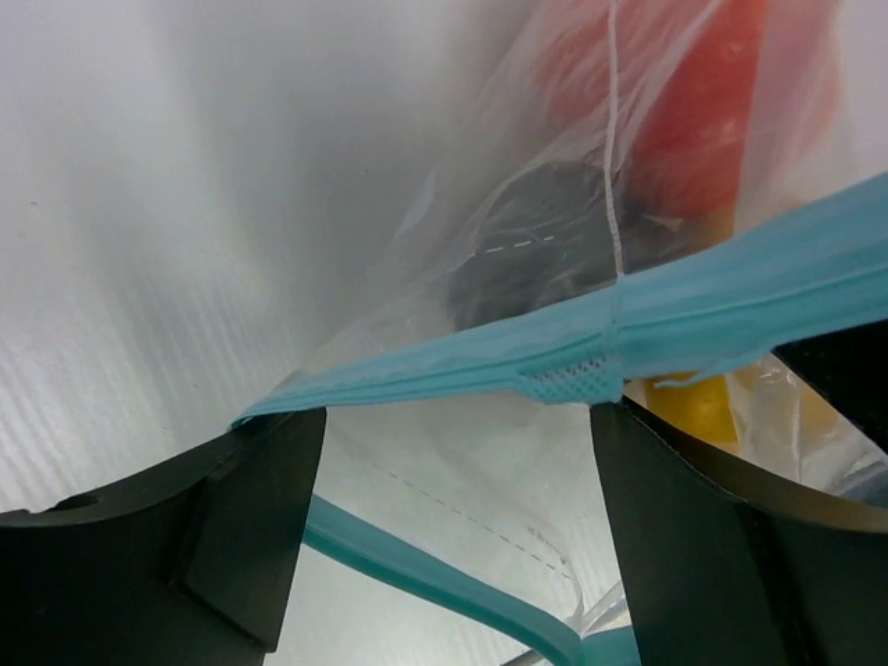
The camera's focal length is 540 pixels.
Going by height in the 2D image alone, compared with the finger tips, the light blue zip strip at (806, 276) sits higher.
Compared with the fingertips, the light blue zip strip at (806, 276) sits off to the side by 0.044 m right.
